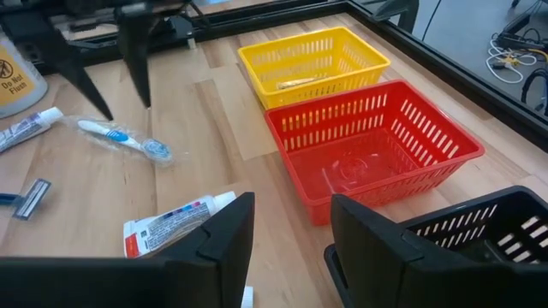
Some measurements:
So how far away from us is the point at (461, 156) in this picture?
A: 0.230 m
B: 0.465 m
C: 0.938 m
A
camera to the point at (175, 197) distance pls
A: 0.176 m
B: 0.074 m
C: 0.114 m
D: 0.271 m
D
How far away from the viewer does the point at (509, 251) sit?
A: 0.349 m
B: 0.589 m
C: 0.207 m
D: 0.122 m
C
How far away does the point at (385, 238) sit from the point where this was shot?
A: 0.049 m
B: 0.024 m
C: 0.070 m
D: 0.034 m
C
Compared with the point at (435, 23), is the point at (30, 130) farther from the camera?
A: Yes
B: No
B
